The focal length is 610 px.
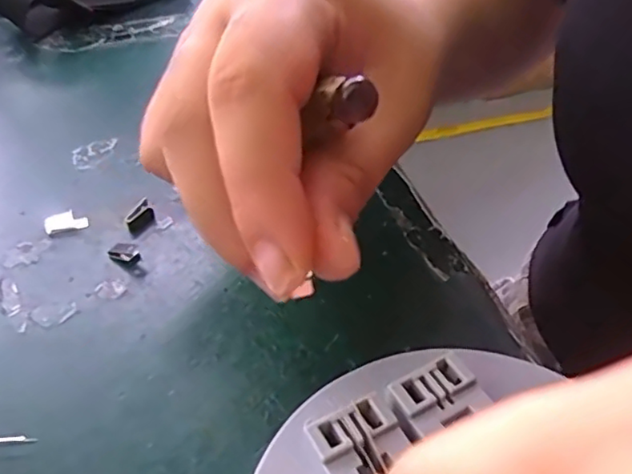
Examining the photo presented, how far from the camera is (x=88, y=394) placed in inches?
6.88

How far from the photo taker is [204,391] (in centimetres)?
17.6

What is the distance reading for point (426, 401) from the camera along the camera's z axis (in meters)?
0.148

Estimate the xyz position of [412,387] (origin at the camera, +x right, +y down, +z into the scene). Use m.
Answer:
(0.024, 0.038, 0.152)

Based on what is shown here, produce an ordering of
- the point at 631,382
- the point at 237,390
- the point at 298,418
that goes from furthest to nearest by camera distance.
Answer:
the point at 237,390 > the point at 298,418 > the point at 631,382

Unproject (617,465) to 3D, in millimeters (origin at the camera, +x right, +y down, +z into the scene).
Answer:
(35, 27, 72)

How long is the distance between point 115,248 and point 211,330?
0.052m

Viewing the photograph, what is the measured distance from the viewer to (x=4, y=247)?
0.709ft

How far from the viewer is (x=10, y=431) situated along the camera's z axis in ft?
0.538

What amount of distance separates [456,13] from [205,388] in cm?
22.0

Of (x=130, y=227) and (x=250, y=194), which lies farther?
(x=130, y=227)

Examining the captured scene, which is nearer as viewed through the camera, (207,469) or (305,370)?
(207,469)

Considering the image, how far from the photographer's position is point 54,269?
0.209 m

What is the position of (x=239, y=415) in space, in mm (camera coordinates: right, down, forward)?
(-21, 50, 170)

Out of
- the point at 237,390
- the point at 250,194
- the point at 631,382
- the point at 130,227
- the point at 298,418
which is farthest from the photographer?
the point at 130,227

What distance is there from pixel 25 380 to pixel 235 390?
0.204 ft

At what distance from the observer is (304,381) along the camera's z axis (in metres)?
0.178

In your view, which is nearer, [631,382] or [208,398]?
[631,382]

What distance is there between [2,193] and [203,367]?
0.400 ft

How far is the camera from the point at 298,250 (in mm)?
128

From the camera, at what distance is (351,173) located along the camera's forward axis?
14.8 cm

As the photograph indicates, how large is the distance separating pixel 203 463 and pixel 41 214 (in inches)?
4.83

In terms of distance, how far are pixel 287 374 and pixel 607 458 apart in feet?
0.382
